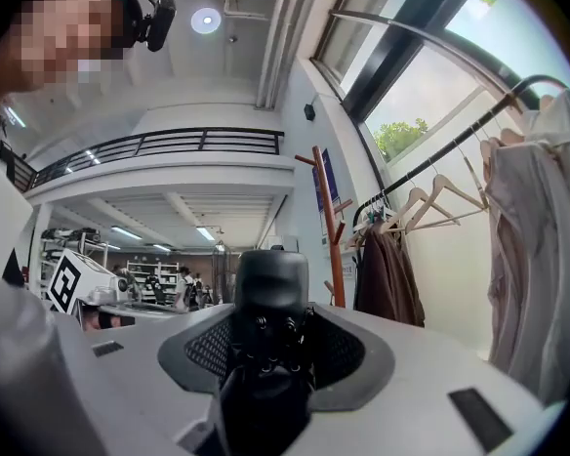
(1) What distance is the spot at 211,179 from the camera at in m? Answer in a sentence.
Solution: In camera coordinates, the spot at 211,179 has a depth of 1.65 m.
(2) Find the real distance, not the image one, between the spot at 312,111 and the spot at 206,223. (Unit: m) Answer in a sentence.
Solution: The distance separating the spot at 312,111 and the spot at 206,223 is roughly 3.26 m.
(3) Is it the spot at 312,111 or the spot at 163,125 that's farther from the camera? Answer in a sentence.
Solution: From the camera's viewpoint, the farther of the spot at 312,111 and the spot at 163,125 is the spot at 163,125.
